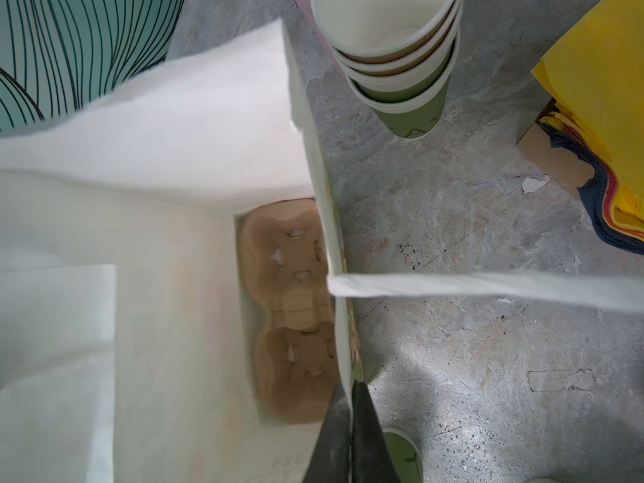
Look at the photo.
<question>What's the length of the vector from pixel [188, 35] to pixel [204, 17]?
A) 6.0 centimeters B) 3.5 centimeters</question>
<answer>B)</answer>
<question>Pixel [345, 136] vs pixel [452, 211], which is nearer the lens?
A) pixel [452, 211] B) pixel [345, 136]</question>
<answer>A)</answer>
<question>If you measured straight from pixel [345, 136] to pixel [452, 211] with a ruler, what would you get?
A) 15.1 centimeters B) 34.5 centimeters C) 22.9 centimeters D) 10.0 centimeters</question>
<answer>A)</answer>
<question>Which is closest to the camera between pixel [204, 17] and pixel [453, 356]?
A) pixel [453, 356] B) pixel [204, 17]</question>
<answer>A)</answer>
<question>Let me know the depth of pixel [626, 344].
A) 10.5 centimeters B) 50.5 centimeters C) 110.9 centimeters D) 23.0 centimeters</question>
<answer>D)</answer>
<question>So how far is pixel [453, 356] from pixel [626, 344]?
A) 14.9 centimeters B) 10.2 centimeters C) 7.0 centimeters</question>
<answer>A)</answer>
